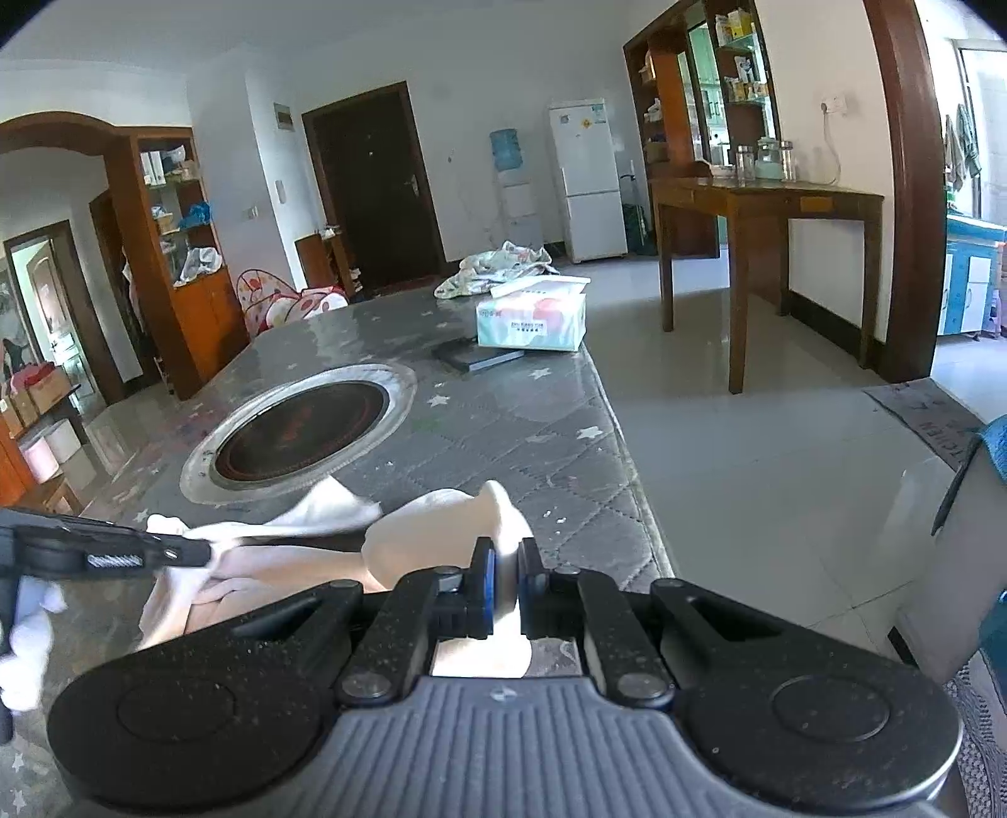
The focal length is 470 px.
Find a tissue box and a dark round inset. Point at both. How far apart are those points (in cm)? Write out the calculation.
Tissue box: pixel (536, 311), depth ~ 51.5 cm
Dark round inset: pixel (320, 421), depth ~ 51.9 cm
Difference in the image plane ~ 28.1 cm
Depth difference = 51.9 - 51.5 = 0.4 cm
Straight-line distance = sqrt(difference in the image plane**2 + depth difference**2) = sqrt(28.1**2 + 0.4**2) = 28.1 cm
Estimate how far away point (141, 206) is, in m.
2.202
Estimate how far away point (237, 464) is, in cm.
47.3
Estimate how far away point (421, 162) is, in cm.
379.0
